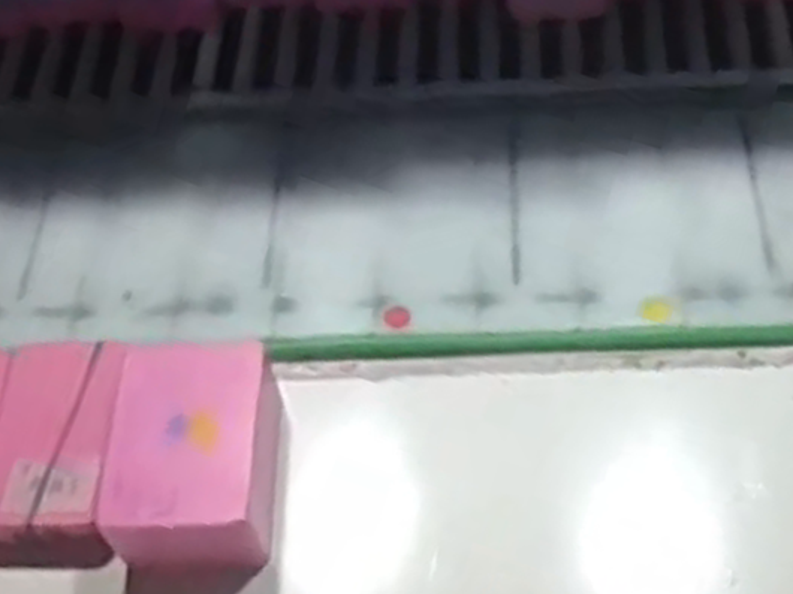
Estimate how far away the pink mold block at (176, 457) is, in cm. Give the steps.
Opposite edges: (188, 345), (188, 570)
True span ≈ 7.6 cm
Span in the image = 570 − 345 = 225 px
Focal length ≈ 1190 px
Distance = focal length × true span ÷ span in the image = 1190 × 7.6 ÷ 225 = 40.2 cm
